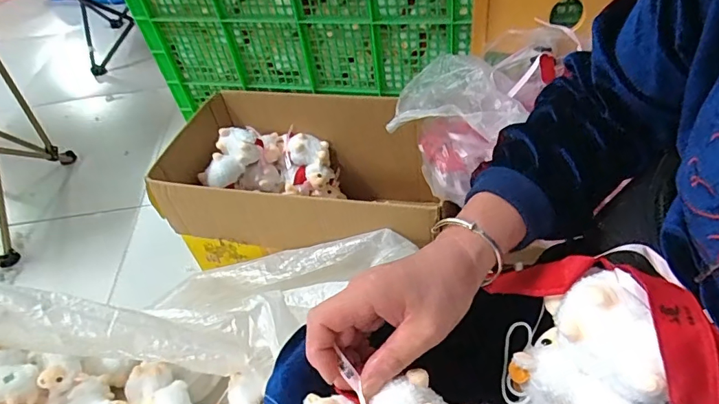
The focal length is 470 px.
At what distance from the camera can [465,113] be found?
24.77 inches

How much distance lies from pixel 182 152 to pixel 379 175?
1.328 feet

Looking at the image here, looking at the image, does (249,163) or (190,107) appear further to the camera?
(190,107)

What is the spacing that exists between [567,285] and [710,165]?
0.428 ft

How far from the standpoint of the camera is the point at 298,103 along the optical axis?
97.3 centimetres

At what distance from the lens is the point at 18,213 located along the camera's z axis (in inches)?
52.52

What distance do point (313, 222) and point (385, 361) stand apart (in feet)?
1.59

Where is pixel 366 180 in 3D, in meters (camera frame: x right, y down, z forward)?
(0.015, -0.048, 1.054)

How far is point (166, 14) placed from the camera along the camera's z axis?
3.009ft

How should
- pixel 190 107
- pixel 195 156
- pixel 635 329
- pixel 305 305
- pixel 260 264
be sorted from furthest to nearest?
pixel 190 107 > pixel 195 156 > pixel 260 264 > pixel 305 305 > pixel 635 329

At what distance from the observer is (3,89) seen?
4.429ft

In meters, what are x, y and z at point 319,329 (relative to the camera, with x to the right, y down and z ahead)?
(-0.026, 0.083, 0.303)

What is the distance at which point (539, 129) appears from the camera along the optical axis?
41.2cm

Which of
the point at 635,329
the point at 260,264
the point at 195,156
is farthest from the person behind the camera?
the point at 195,156

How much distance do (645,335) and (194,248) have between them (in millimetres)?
818

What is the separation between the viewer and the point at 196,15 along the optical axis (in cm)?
90.6

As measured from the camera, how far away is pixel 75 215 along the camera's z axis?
1204mm

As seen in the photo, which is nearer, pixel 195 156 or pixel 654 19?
pixel 654 19

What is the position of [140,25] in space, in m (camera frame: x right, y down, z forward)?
(-0.433, -0.349, 0.958)

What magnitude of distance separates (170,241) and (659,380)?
103.8 centimetres

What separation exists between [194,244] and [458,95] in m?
0.58

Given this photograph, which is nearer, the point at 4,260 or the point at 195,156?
the point at 195,156

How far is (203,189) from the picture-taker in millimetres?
796
